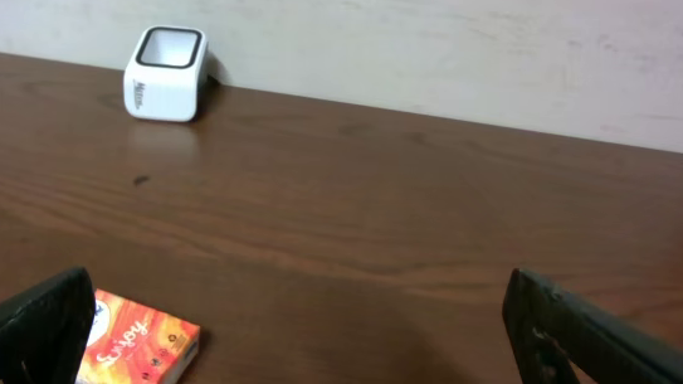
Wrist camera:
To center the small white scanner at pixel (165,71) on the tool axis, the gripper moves 16 cm left and 4 cm down.
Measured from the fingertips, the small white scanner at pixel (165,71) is 44 cm away.
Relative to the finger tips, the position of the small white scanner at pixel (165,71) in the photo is higher.
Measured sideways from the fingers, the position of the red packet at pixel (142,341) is 8 cm left.
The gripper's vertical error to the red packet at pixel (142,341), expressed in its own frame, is 11 cm down.
